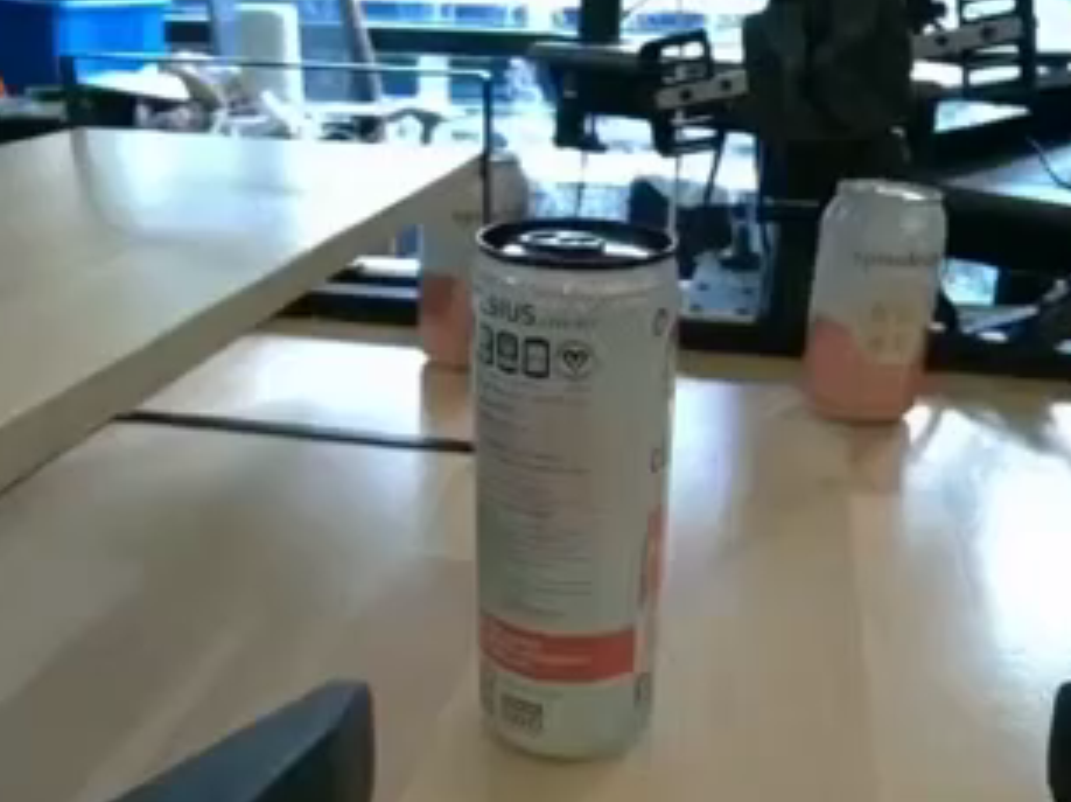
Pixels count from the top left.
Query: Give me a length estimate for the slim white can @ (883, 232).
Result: 4.8in
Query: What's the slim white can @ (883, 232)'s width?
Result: 2.4in
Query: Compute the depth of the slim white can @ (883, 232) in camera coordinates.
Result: 22.8in
